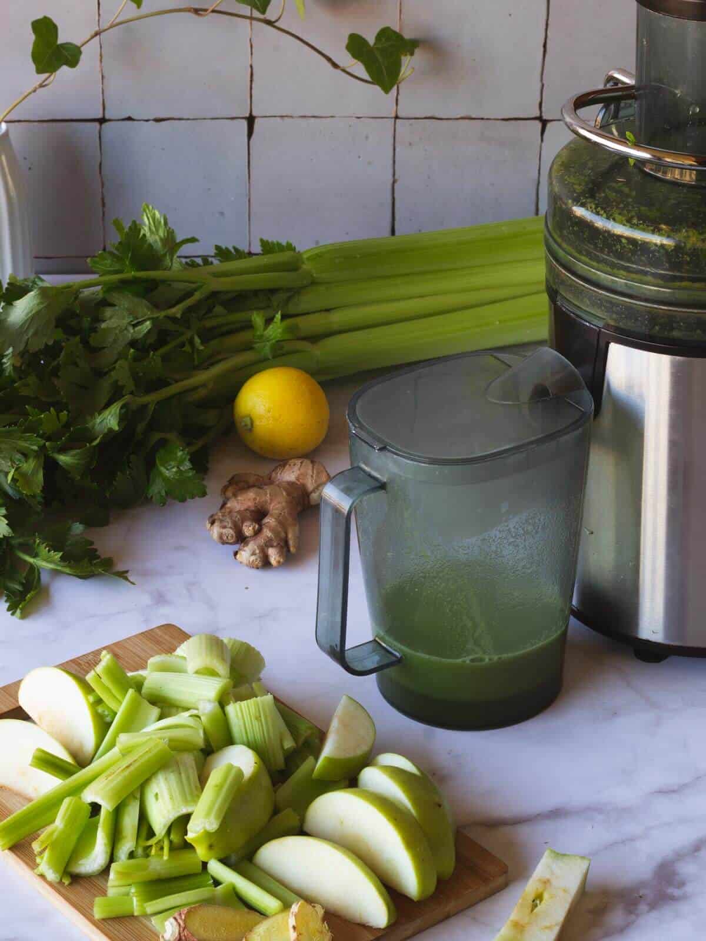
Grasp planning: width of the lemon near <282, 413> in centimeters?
Side to side, the width of the lemon near <282, 413> is about 6.0 cm.
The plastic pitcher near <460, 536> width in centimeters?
The breadth of the plastic pitcher near <460, 536> is about 13.2 cm.
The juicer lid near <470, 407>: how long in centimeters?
The span of the juicer lid near <470, 407> along its longest direction is 12.6 cm.
